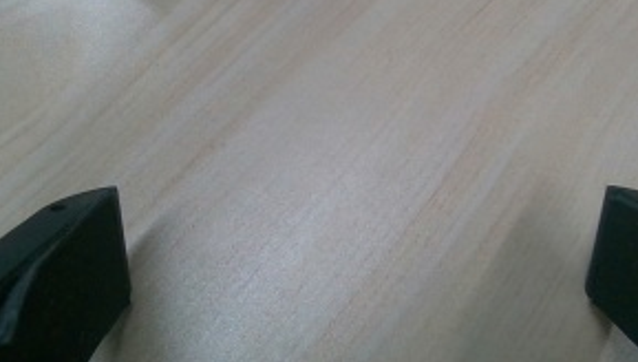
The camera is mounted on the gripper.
Prompt: Depth check: is the spot at (550, 336) in front of the spot at (292, 36) from the camera's point of view?
Response: yep

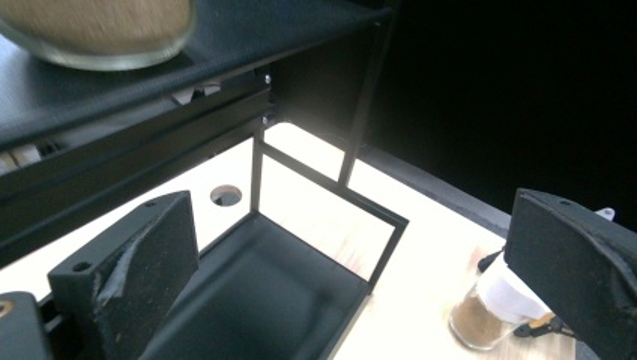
Prompt: Depth check: is the spot at (448, 164) in front of the spot at (262, 218) from the camera's point of view?
Response: nope

